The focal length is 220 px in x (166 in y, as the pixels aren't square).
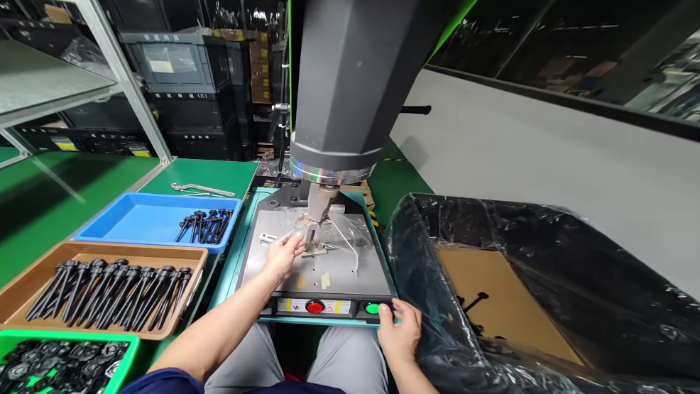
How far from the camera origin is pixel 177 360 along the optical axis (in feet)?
0.705

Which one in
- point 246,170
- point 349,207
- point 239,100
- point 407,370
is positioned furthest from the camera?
point 239,100

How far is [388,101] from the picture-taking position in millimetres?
289

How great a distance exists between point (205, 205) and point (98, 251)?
327 mm

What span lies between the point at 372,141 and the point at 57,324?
727 millimetres

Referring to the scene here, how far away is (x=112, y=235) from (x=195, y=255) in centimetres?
27.4

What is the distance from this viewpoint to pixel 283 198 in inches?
31.12

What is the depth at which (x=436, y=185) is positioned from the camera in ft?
7.745

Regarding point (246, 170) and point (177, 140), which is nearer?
point (246, 170)

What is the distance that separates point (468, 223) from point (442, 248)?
0.532 feet

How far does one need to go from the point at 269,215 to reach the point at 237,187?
44.5 cm

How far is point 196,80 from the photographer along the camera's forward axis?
1.079 m

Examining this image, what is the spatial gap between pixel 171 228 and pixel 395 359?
679 mm

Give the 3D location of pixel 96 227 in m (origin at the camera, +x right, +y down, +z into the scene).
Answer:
(-0.683, 0.101, 0.438)

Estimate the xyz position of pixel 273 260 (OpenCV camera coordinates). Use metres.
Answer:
(-0.145, 0.162, 0.390)

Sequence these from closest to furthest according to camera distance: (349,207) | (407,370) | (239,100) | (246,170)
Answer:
(407,370)
(349,207)
(246,170)
(239,100)

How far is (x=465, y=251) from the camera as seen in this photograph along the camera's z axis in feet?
3.409

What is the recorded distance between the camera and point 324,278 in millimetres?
532

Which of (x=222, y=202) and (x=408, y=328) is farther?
(x=222, y=202)

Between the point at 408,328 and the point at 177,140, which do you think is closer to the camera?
the point at 408,328

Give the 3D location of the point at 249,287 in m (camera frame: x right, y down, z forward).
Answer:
(-0.168, 0.207, 0.330)

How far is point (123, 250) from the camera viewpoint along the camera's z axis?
1.454 feet

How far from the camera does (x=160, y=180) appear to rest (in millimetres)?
886
